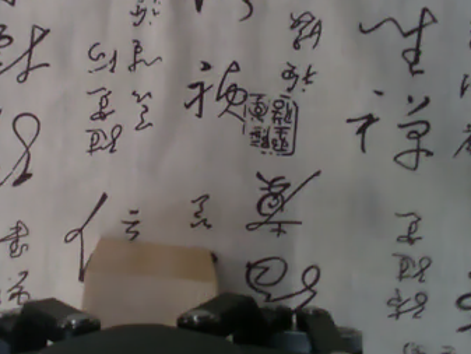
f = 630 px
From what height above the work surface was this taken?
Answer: 329 mm
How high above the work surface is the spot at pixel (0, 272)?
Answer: 0 mm
